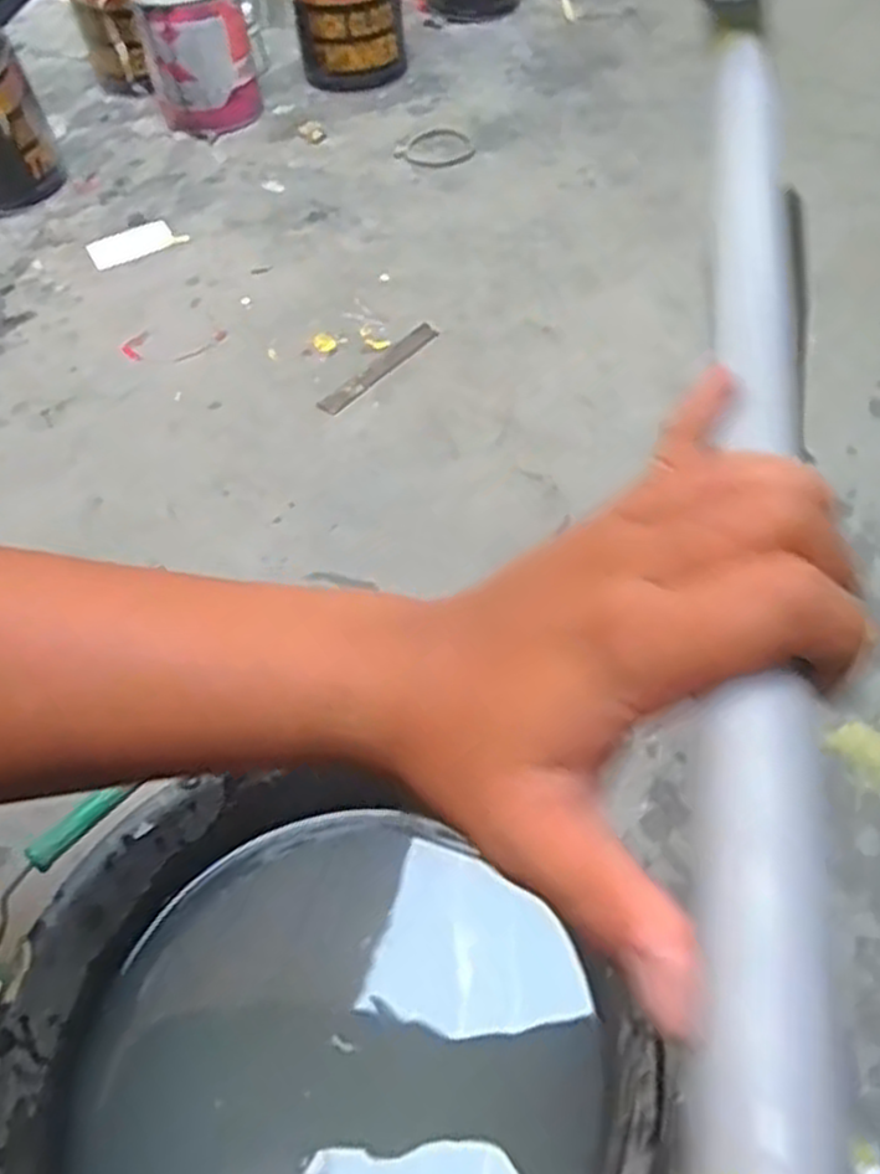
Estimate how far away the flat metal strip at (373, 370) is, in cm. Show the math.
Opposite edges: (322, 412), (433, 326)
Real size: about 16.4 cm
Size in the image = sqrt((433 - 322)^2 + (412 - 326)^2) = 140 px
Focal length: about 940 px
Depth = focal length * real size / size in the image = 940 * 16.4 / 140 = 110.1 cm
